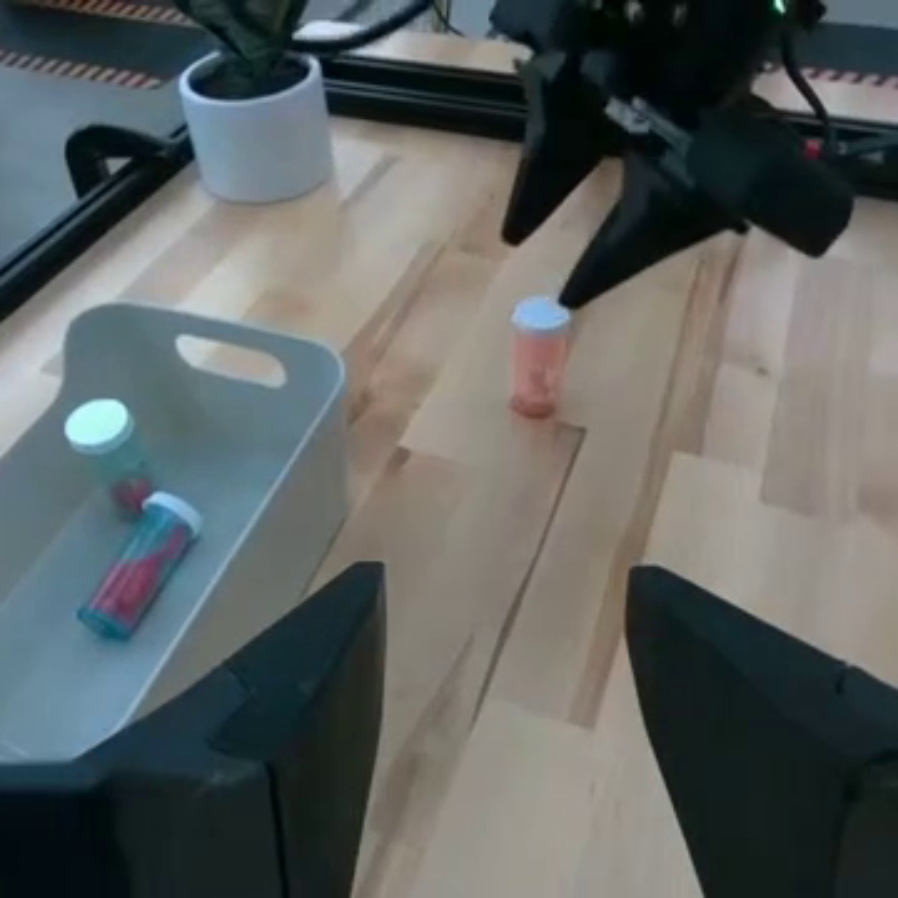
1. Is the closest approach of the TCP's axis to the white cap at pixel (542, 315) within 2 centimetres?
no
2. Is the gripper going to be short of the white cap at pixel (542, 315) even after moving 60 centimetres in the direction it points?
no
